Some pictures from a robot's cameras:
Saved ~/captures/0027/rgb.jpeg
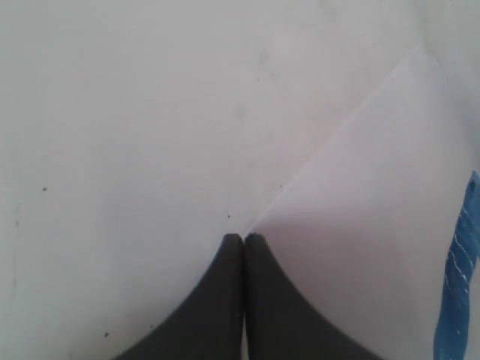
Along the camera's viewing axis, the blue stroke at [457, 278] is 18.0 cm out.
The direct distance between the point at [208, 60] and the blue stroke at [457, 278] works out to 15.6 cm.
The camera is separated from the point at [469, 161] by 20.4 cm.
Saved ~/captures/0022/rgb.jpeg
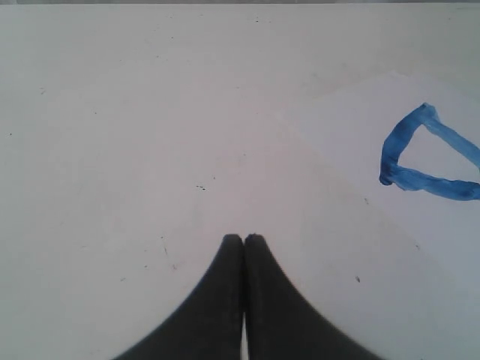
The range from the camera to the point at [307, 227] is 28.9 cm.
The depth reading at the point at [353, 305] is 24.7 cm.
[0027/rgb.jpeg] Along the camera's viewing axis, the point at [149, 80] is 13.2 cm out.
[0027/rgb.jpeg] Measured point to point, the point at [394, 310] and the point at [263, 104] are 10.3 cm apart.
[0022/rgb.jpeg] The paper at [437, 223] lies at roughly 29.3 cm from the camera.
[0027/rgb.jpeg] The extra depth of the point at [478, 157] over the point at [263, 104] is 5.7 cm.
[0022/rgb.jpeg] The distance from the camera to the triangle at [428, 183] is 32.3 cm.
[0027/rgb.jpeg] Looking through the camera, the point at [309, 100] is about 16.3 cm away.
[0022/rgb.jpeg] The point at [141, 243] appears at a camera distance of 27.8 cm.
